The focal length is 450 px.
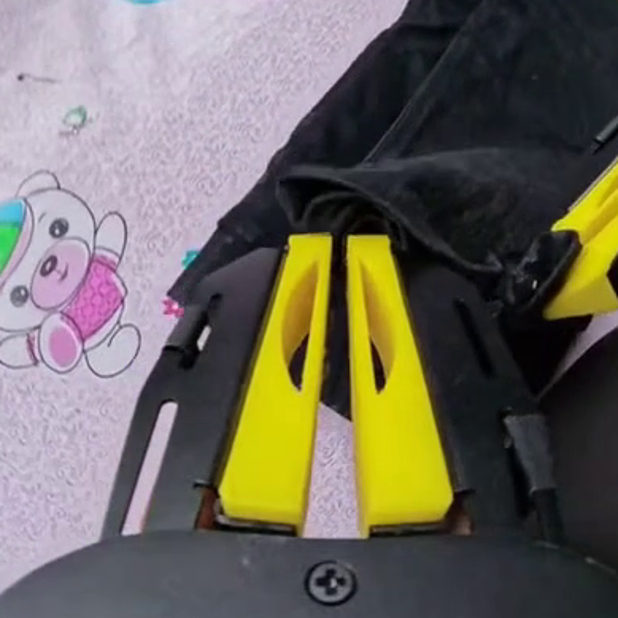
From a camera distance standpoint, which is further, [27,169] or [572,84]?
[572,84]

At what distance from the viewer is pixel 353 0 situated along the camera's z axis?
1.310ft

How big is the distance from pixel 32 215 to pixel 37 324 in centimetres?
9.0

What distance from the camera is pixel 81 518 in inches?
11.70

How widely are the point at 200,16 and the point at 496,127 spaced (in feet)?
1.032

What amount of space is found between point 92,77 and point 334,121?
0.226 m

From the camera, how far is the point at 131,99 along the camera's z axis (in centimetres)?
34.8

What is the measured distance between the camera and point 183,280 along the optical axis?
32.0 centimetres

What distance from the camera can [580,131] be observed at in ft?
1.338

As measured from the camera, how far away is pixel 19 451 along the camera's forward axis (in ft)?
0.974

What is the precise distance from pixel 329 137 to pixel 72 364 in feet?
0.887

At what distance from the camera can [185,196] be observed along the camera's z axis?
343 mm

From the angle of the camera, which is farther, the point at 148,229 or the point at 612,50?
the point at 612,50

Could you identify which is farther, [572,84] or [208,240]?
[572,84]

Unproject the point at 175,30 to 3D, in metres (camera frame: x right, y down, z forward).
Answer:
(-0.131, -0.261, 0.364)

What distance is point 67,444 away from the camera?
304 millimetres

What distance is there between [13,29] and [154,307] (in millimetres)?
331

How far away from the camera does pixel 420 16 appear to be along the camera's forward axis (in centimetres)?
39.6

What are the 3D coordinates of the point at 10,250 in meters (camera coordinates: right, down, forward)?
(-0.242, -0.041, 0.315)

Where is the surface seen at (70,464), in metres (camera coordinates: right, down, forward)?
(-0.177, 0.121, 0.302)

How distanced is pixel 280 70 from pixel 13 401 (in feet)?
1.187
